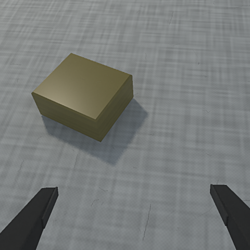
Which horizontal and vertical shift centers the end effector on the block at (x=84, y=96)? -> left 3.8 cm; up 1.0 cm
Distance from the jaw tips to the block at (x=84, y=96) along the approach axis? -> 12.7 cm
